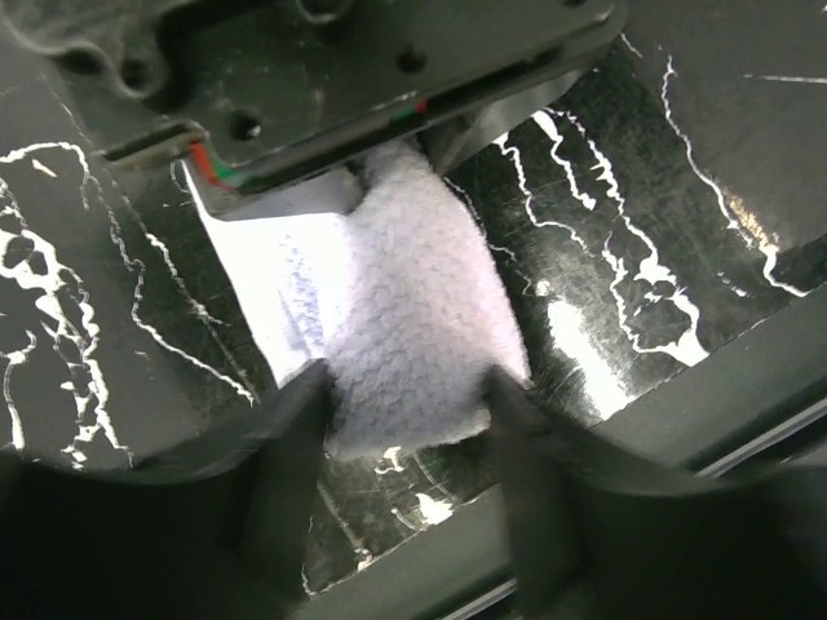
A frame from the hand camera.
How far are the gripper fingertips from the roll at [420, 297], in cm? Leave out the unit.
3.6
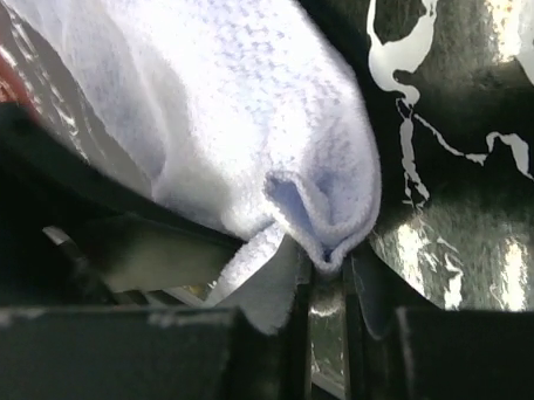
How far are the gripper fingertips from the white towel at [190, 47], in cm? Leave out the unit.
7.7
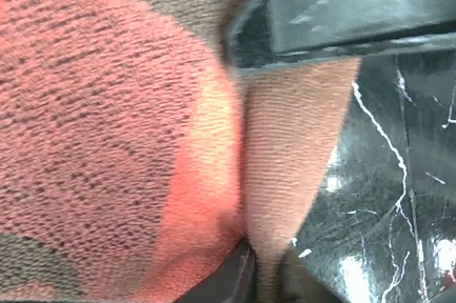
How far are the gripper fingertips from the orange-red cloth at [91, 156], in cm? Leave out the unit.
7.0
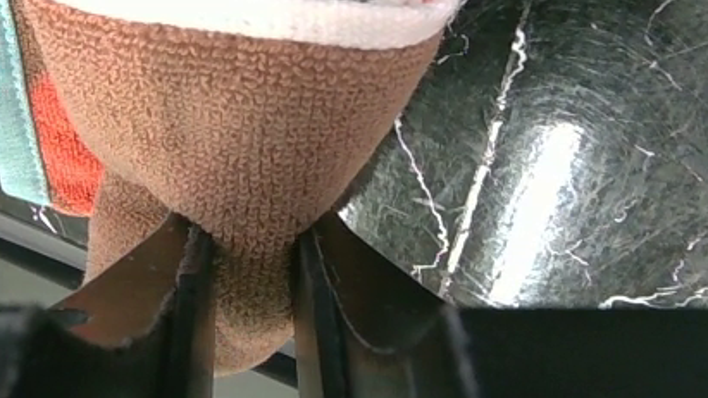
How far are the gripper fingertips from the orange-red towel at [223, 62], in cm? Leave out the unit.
6.1
